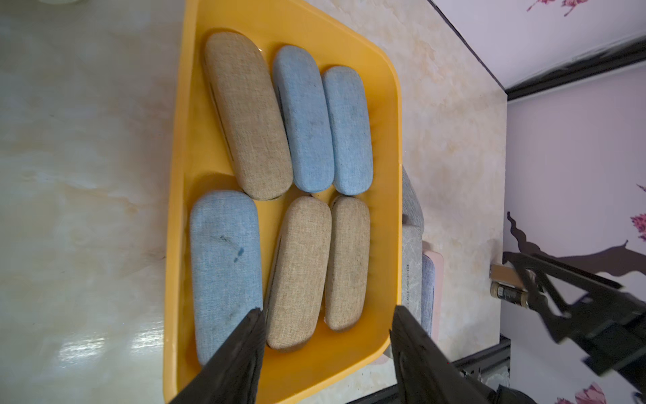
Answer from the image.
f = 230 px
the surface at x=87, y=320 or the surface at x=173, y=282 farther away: surface at x=87, y=320
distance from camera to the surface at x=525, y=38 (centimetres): 59.2
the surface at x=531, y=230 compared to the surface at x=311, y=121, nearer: surface at x=311, y=121
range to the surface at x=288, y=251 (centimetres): 23.2
